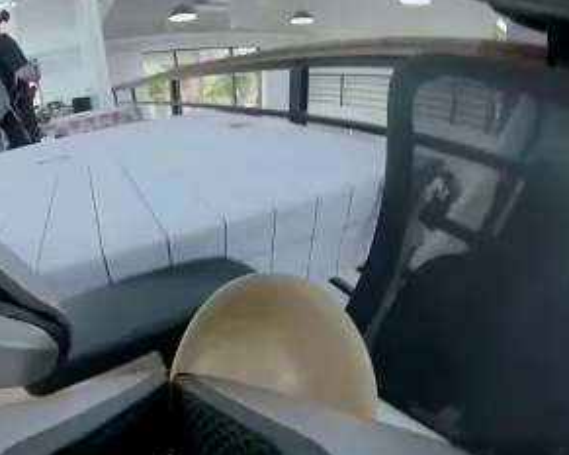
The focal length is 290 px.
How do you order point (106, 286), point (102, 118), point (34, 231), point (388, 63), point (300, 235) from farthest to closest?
point (102, 118) → point (388, 63) → point (300, 235) → point (34, 231) → point (106, 286)

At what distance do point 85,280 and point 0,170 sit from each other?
65.9 centimetres

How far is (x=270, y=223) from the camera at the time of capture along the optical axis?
378 mm

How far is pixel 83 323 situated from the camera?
20.2cm

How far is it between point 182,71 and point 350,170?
1.631 meters

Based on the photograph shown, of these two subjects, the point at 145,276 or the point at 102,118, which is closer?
the point at 145,276

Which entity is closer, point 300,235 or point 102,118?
point 300,235

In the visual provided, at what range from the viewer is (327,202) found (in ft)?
1.407

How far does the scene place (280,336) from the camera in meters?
0.150

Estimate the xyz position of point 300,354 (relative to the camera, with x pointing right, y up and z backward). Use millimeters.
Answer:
(11, -65, -152)

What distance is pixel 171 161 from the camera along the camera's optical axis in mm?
565

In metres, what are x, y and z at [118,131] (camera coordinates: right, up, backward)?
(-0.575, 0.359, -0.923)

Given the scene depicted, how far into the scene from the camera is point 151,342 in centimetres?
21.8

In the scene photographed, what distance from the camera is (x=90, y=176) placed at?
1.575 feet

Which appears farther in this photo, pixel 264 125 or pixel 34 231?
pixel 264 125

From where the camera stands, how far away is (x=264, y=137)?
0.751m

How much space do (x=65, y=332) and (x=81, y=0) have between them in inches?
175.33

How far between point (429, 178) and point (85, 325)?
0.477m

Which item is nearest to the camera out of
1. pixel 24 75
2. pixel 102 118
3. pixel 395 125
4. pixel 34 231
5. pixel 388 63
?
pixel 34 231

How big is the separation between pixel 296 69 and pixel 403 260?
81.5 centimetres

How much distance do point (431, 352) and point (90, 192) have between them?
58.3 cm

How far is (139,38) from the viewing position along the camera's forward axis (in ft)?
16.182

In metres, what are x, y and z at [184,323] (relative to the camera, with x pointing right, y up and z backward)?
(-0.083, -0.085, -0.241)
